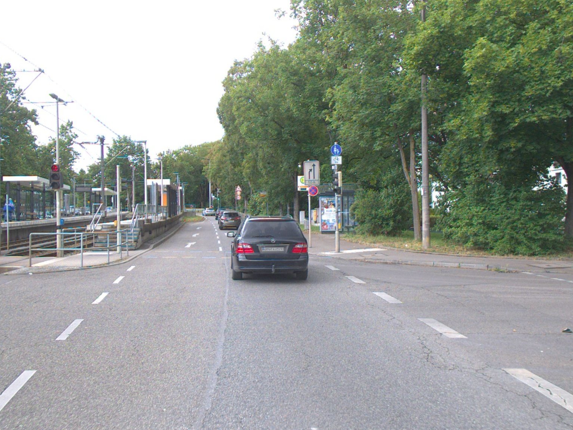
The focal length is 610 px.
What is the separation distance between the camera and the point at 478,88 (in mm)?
18879

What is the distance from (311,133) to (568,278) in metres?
27.5

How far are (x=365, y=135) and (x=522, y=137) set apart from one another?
26.9ft

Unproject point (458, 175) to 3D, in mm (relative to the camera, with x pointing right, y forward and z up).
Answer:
(6486, 23099, 1411)

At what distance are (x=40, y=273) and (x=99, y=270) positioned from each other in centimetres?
153

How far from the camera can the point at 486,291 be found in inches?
491

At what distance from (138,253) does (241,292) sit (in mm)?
12235

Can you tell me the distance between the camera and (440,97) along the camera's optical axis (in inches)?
822

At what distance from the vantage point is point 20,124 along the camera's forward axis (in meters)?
70.5

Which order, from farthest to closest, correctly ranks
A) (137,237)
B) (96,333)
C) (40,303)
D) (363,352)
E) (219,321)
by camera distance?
(137,237)
(40,303)
(219,321)
(96,333)
(363,352)

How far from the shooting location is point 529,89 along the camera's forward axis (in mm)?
17427

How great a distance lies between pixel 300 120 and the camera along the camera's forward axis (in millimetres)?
40927

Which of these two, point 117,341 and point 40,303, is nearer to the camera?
point 117,341

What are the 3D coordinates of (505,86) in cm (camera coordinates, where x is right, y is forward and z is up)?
(647, 1807, 360)

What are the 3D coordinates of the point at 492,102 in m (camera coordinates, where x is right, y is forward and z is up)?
(6.05, 17.98, 3.15)

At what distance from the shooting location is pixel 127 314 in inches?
355

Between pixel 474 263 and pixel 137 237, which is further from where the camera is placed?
pixel 137 237

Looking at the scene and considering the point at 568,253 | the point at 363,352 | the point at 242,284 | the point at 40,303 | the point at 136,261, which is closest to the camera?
the point at 363,352

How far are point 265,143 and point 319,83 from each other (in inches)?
221

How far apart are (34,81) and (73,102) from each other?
1.84 m

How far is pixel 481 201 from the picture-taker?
22.4 m

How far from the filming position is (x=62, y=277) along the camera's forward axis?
14337mm

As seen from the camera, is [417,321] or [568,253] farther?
[568,253]
